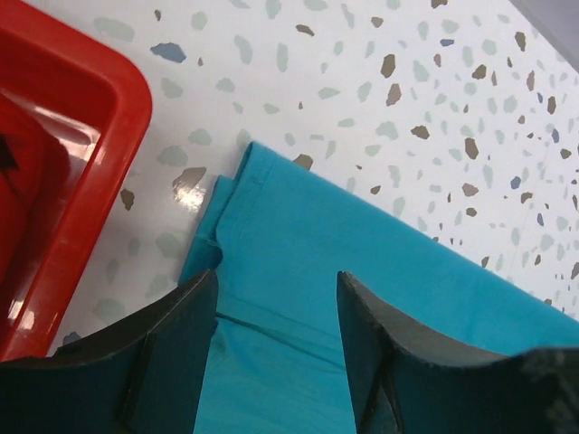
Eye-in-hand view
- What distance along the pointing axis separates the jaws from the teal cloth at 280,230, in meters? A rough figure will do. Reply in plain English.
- The approach depth from the fingertips to the teal cloth at 280,230 is about 0.08 m.
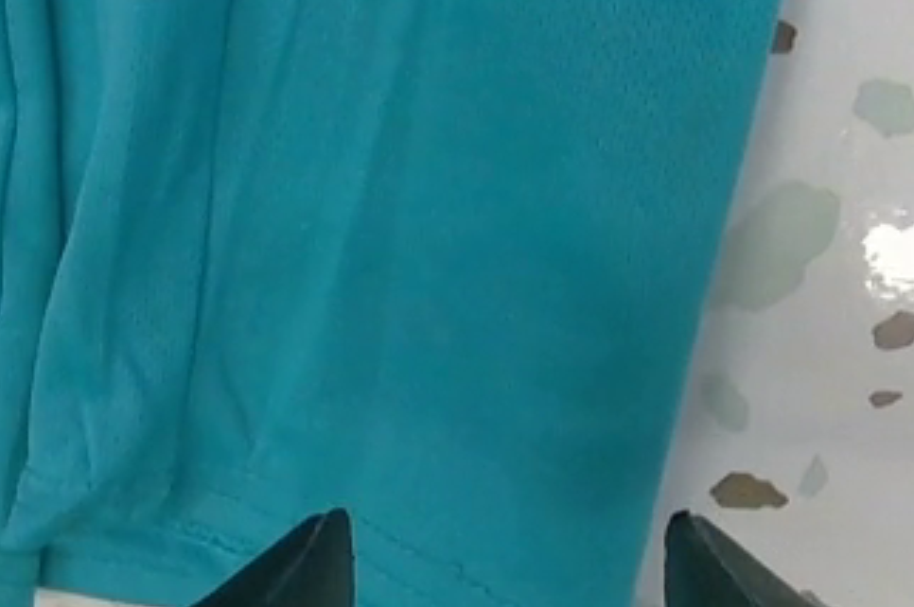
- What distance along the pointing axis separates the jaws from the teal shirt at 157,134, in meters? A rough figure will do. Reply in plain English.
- The approach depth from the fingertips to the teal shirt at 157,134 is about 0.07 m.
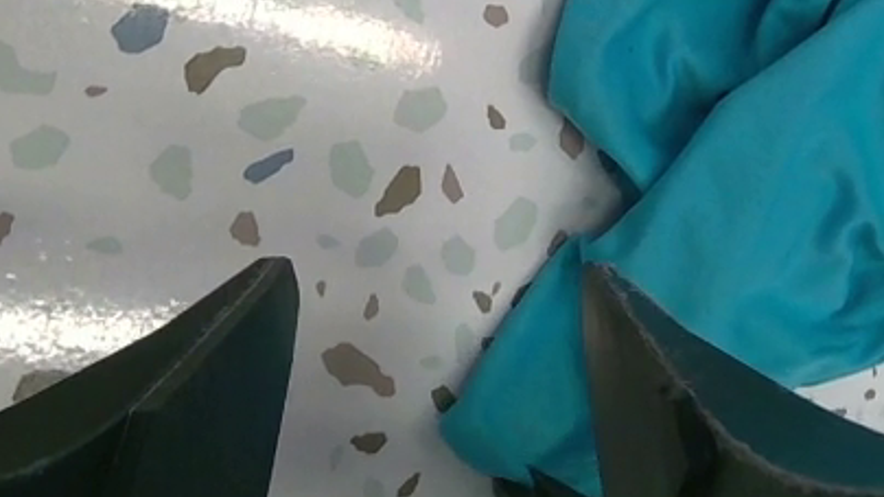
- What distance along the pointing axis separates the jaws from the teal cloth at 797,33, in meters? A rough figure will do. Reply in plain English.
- The approach depth from the fingertips to the teal cloth at 797,33 is about 0.18 m.
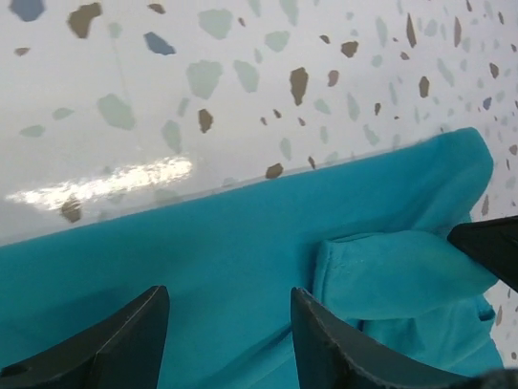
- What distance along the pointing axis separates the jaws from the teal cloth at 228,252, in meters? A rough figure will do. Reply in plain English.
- The approach depth from the fingertips to the teal cloth at 228,252 is about 0.05 m.
